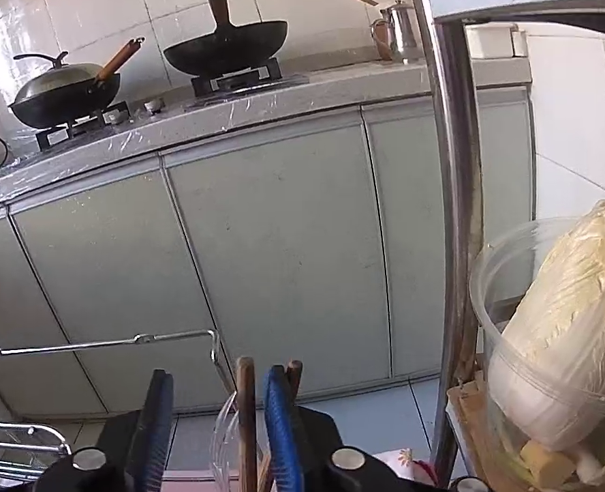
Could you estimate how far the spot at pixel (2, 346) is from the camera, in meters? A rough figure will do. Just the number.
0.93
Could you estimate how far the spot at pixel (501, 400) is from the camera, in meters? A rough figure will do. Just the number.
0.28
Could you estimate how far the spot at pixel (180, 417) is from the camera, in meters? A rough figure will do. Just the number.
1.08
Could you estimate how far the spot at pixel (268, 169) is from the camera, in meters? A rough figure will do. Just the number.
0.79
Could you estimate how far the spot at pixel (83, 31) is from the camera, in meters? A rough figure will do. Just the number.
1.11
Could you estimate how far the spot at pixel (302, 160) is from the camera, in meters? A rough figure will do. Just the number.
0.79
